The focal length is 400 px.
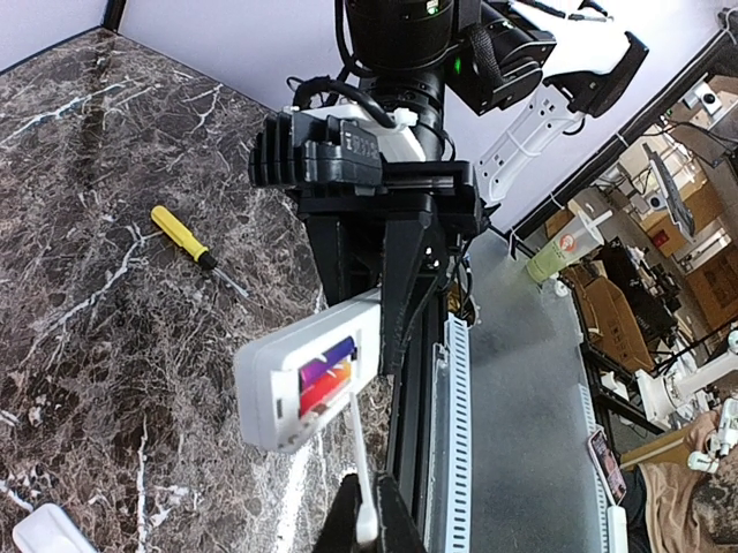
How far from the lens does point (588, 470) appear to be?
56.6 cm

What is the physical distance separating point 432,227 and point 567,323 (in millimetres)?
793

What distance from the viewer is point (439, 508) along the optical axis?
1.252ft

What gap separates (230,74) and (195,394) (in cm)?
62.0

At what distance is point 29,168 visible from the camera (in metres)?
0.332

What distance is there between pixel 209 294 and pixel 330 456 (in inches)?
8.10

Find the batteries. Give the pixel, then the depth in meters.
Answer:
[326, 375], 0.137 meters

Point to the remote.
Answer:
(277, 398)

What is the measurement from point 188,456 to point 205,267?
0.649ft

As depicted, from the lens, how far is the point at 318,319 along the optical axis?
0.507 ft

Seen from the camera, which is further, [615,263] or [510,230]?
[615,263]

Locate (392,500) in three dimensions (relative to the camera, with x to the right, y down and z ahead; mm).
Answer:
(7, 48, 75)

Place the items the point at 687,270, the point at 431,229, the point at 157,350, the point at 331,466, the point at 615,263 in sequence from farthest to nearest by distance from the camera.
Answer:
the point at 687,270, the point at 615,263, the point at 331,466, the point at 157,350, the point at 431,229

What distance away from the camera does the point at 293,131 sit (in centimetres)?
11.6

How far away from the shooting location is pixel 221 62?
0.657 metres

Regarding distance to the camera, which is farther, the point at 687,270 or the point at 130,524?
the point at 687,270

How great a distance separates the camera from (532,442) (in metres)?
0.528

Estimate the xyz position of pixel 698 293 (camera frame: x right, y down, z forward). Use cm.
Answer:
(444.8, 19.7, 386.3)

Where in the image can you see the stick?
(361,461)

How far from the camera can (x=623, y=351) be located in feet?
5.802
